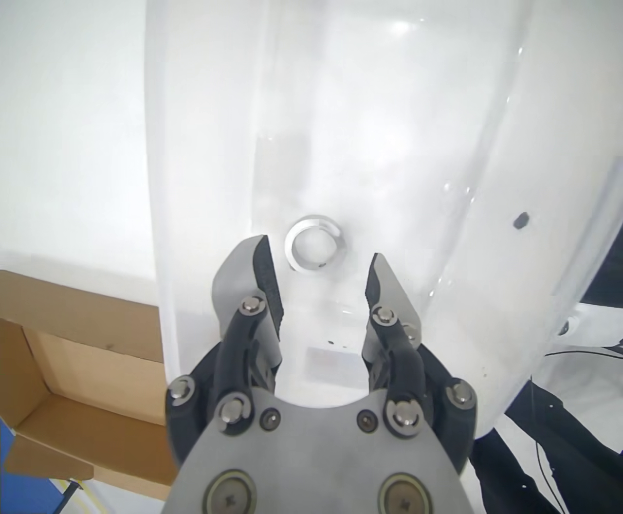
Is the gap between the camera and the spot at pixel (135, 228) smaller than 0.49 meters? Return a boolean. true
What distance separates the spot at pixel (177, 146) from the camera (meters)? The camera is 0.176 meters from the spot at pixel (177, 146).
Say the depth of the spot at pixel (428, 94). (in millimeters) I'd estimate 154 millimeters.
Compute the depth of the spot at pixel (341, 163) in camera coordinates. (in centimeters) I'd estimate 17.4 centimeters.
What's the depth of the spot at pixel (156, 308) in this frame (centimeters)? 22.4 centimeters from the camera.
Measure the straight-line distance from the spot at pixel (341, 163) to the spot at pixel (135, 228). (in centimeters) About 19.0 centimeters, straight-line.
